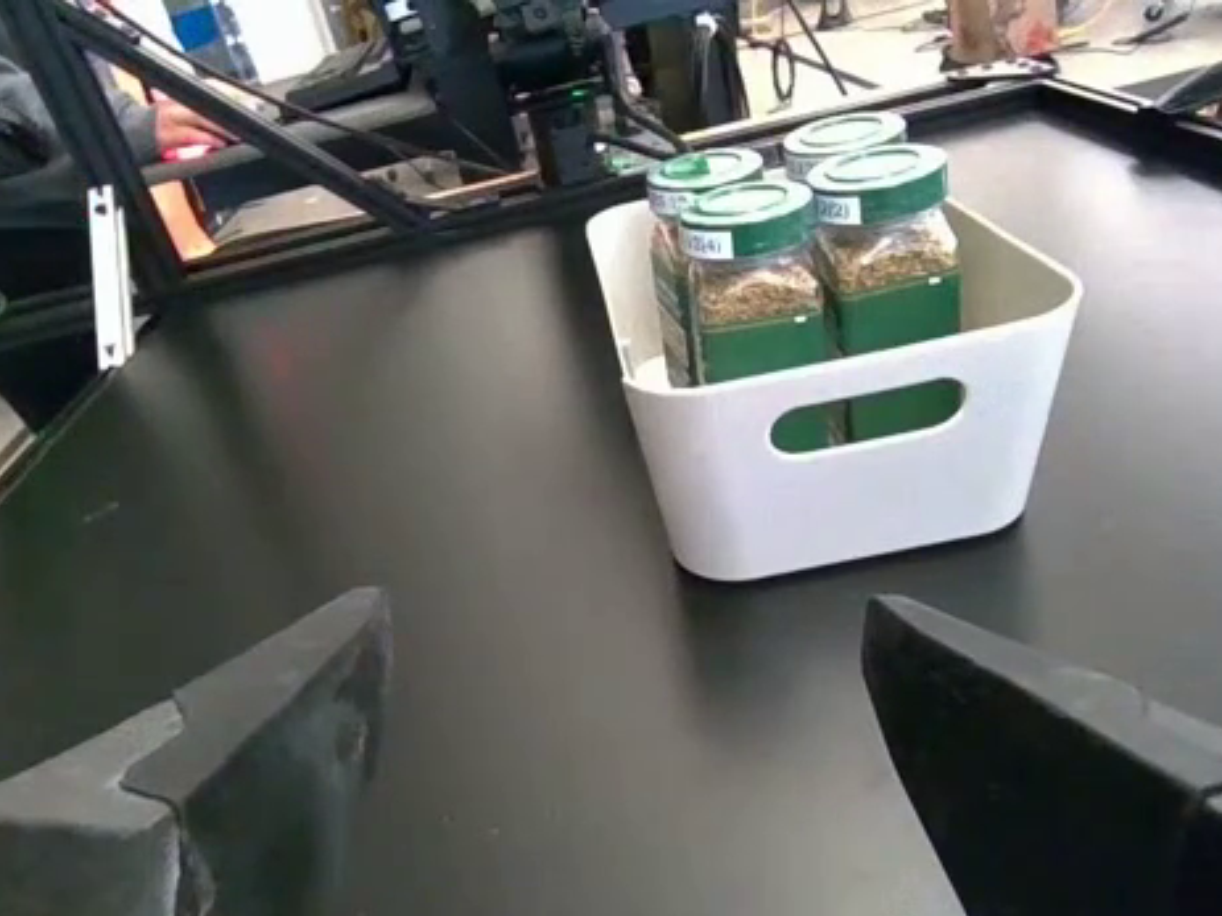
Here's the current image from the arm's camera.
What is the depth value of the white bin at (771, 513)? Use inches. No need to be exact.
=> I'd say 11 in.
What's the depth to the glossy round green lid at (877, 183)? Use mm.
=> It's roughly 273 mm from the lens.
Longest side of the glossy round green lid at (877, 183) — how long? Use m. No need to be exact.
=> Roughly 0.04 m.
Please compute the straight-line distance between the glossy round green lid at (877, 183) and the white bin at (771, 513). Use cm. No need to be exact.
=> roughly 11 cm
